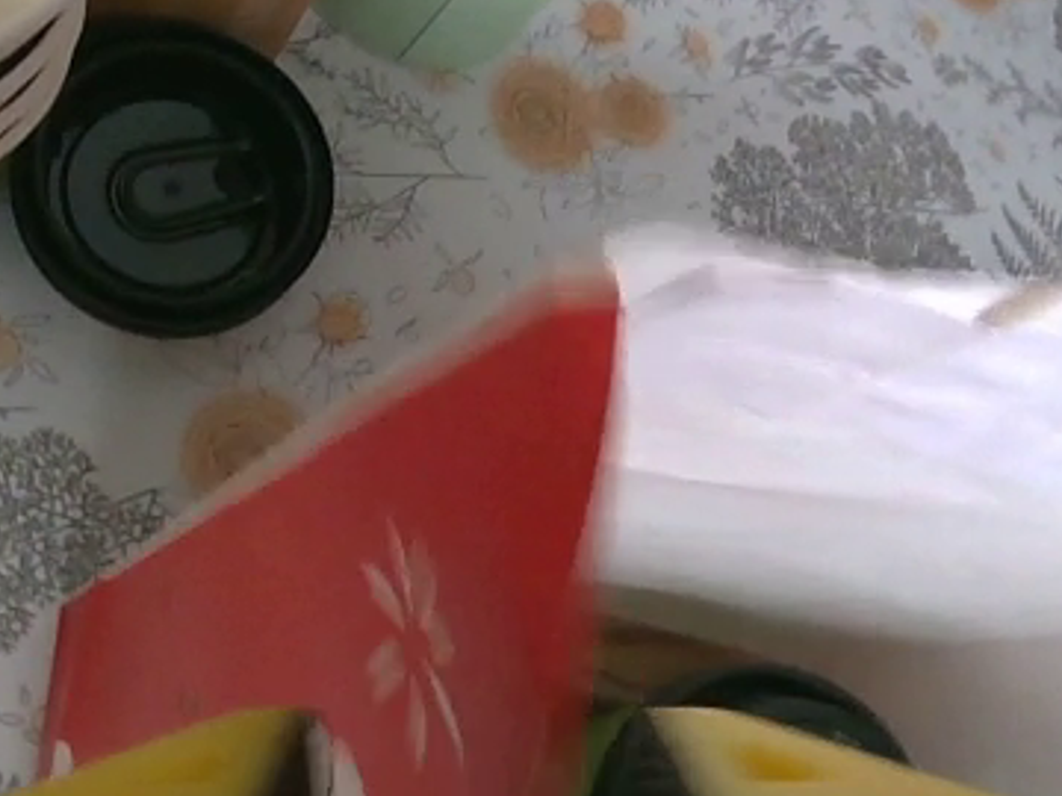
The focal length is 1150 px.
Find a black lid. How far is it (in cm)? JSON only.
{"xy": [172, 184], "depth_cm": 34.0}
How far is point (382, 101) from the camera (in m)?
0.402
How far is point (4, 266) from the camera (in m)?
0.331
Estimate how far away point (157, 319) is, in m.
0.322
